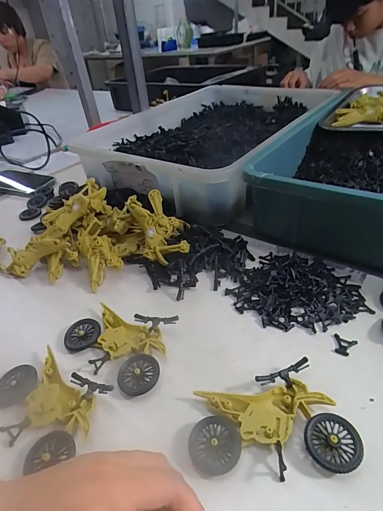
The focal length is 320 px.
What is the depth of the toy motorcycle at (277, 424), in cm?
23.8
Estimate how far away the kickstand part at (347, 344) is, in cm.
29.4
